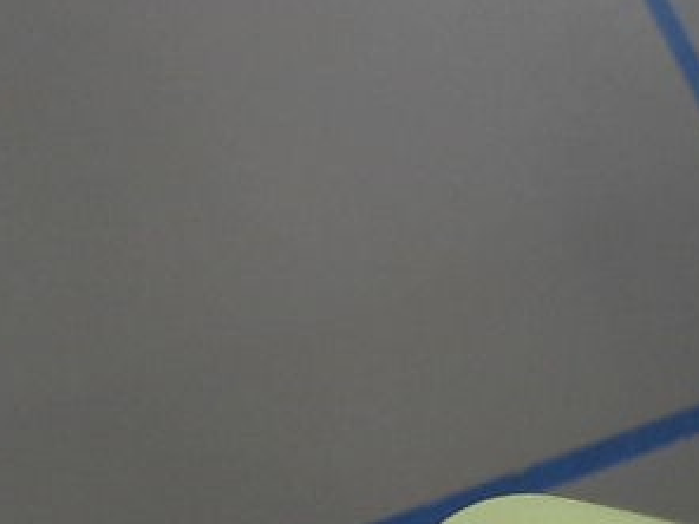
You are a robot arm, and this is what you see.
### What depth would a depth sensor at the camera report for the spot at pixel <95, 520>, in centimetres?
38.6 cm

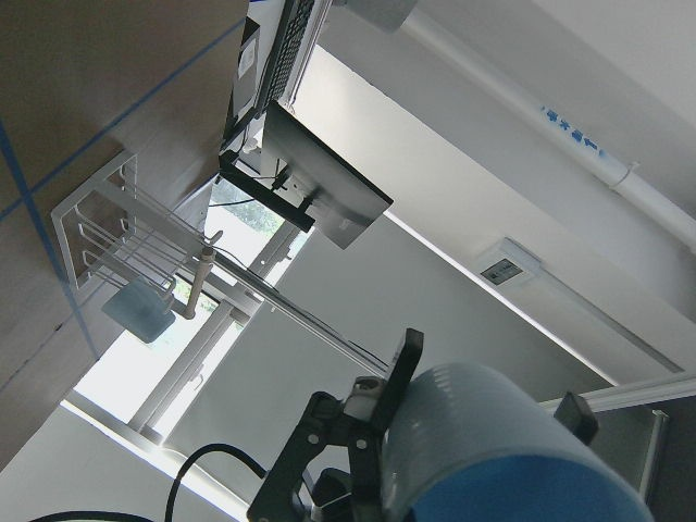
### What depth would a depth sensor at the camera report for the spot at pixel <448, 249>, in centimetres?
296.2 cm

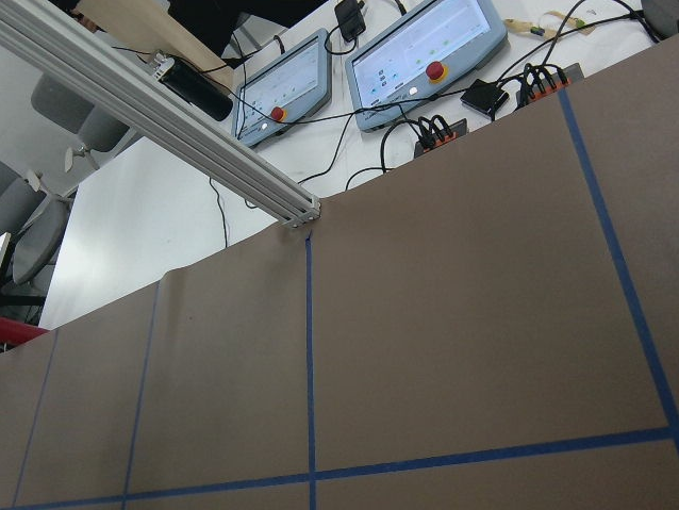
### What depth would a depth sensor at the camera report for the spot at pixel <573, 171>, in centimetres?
54.8 cm

